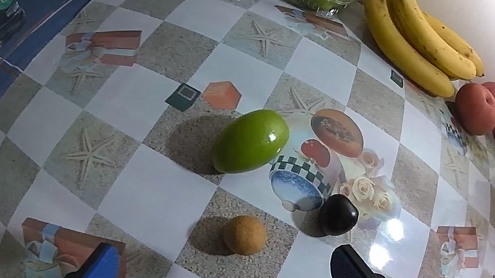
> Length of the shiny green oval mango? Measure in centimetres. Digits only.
5.7
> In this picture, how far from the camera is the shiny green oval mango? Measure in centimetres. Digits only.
16.0
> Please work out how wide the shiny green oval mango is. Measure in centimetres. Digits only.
3.5
